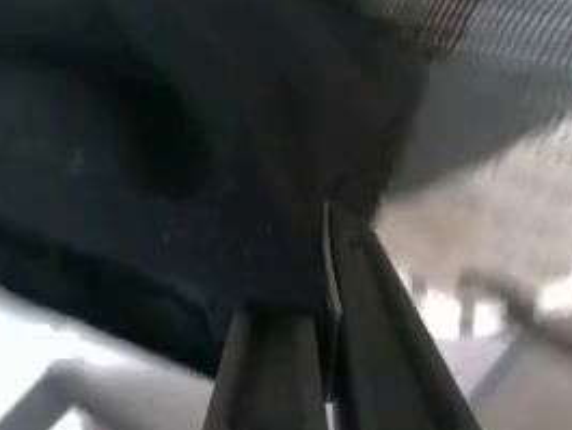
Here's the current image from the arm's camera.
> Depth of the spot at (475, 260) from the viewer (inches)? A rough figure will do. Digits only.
13
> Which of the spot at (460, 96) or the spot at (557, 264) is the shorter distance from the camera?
spot at (557, 264)
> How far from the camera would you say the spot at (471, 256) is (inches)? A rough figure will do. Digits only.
13
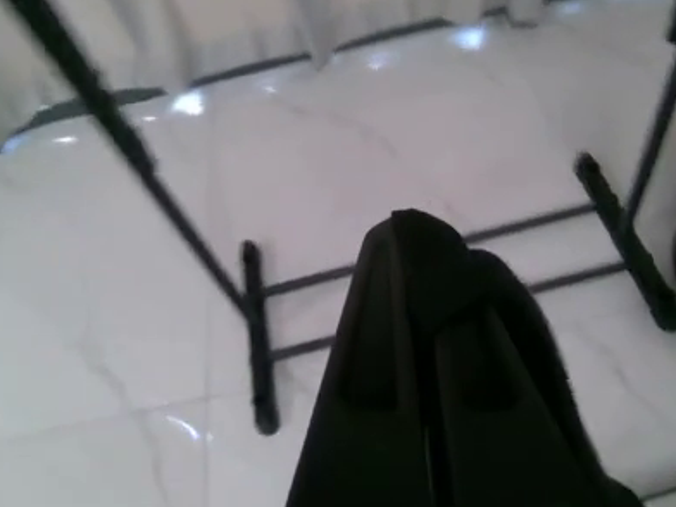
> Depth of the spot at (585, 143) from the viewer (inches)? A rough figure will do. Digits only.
47
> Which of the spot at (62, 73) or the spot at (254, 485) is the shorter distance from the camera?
spot at (62, 73)
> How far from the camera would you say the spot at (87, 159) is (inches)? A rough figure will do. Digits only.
58
